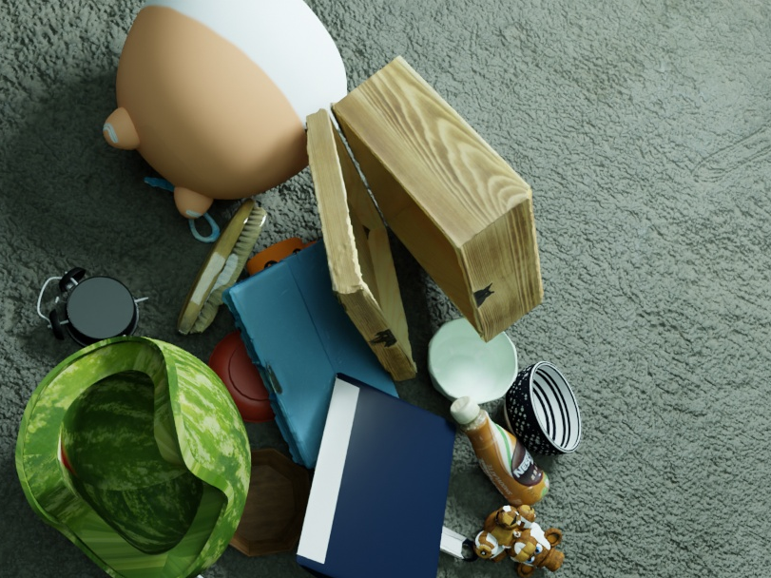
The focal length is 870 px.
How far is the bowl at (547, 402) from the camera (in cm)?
112.6
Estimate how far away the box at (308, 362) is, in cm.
103.2
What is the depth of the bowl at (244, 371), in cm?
107.4
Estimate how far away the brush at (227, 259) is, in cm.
108.2
